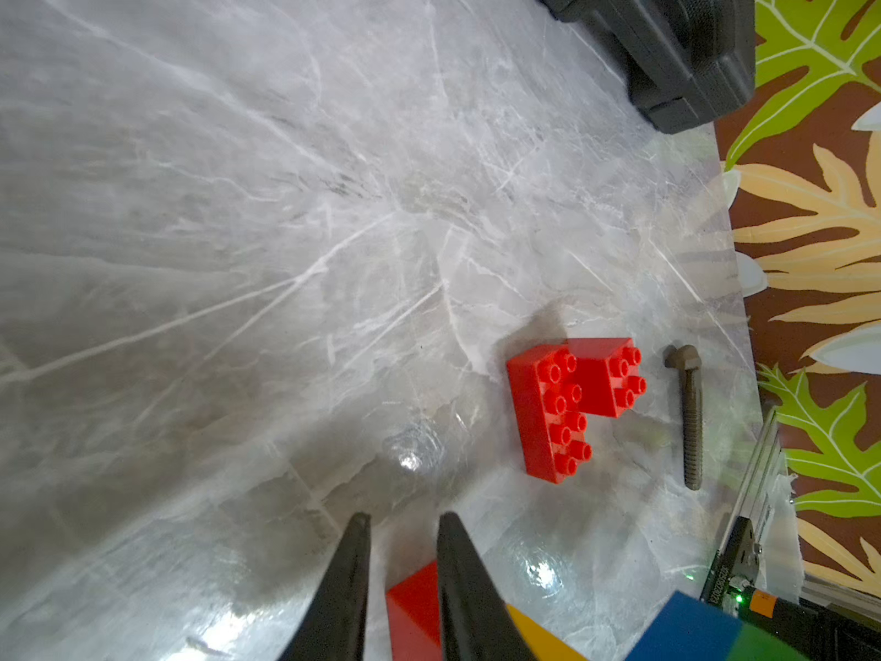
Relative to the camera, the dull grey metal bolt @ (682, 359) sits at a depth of 319 mm.
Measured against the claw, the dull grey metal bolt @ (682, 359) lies right.
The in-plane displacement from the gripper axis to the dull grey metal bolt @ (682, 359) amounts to 241 mm to the right and 79 mm down.
